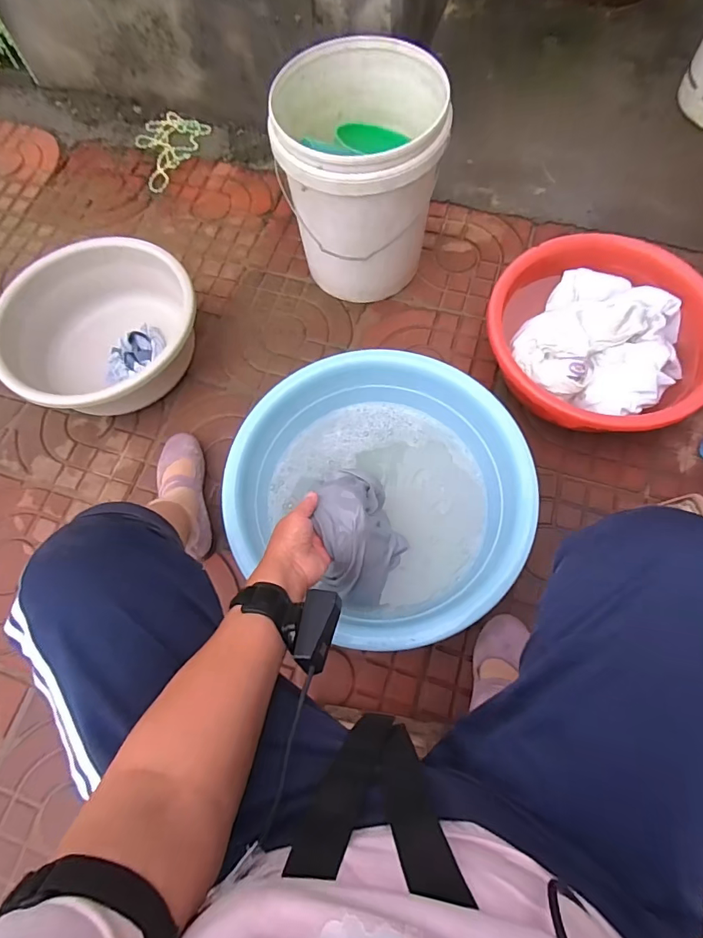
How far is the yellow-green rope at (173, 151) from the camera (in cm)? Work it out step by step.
Opposite edges: (209, 125), (149, 191)
True span ≈ 21.4 cm
Apparent span = √((209 − 149)² + (191 − 125)²) = 89 px
Focal length ≈ 450 px
Distance from the camera = focal length × true span / apparent span = 450 × 21.4 / 89 = 108.2 cm
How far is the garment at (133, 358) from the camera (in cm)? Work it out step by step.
Opposite edges: (107, 380), (163, 334)
True span ≈ 14.0 cm
Apparent span = √((163 − 107)² + (380 − 334)²) = 72 px
Distance from the camera = focal length × true span / apparent span = 450 × 14.0 / 72 = 87.5 cm
